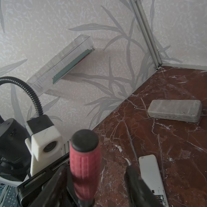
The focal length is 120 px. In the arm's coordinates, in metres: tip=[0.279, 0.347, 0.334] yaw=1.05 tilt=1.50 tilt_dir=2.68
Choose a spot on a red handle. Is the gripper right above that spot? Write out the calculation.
Red handle: at (85, 161)
Going straight down, the gripper lands at: (93, 170)
Gap right in the image ≈ 0.009 m (measured parallel to the ground, though from here the point appears left of the landing spot)
Gap up in the image ≈ -0.008 m (measured parallel to the ground, though from here the point appears above the landing spot)
Image right, in the arm's axes = (cos(yaw), sin(yaw)) = (cos(1.05), sin(1.05)) = (0.498, 0.867)
Image up, in the arm's axes = (-sin(yaw), cos(yaw)) = (-0.867, 0.498)
Move = gap right × image right + gap up × image up = 0.009 × (0.498, 0.867) + (-0.008) × (-0.867, 0.498) = (0.011, 0.004) m
Target = tip + move = (0.279, 0.347) + (0.011, 0.004) = (0.290, 0.351) m
Length of the move = √(0.011² + 0.004²) = 0.012 m
Lined up (within 0.02 m)? 0.012 < 0.02, so yes
